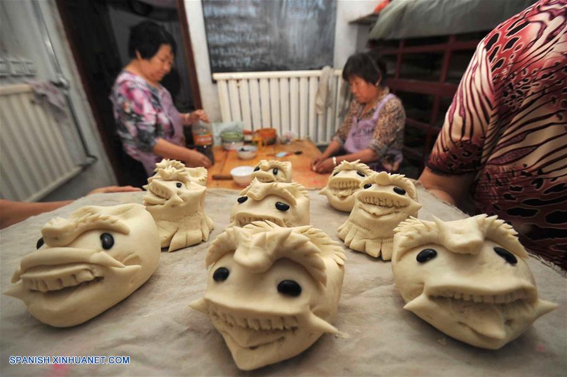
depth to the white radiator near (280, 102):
2.9 metres
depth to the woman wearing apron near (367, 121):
2.1 metres
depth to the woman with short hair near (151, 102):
1.9 metres
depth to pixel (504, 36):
1.2 metres
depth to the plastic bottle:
2.3 metres
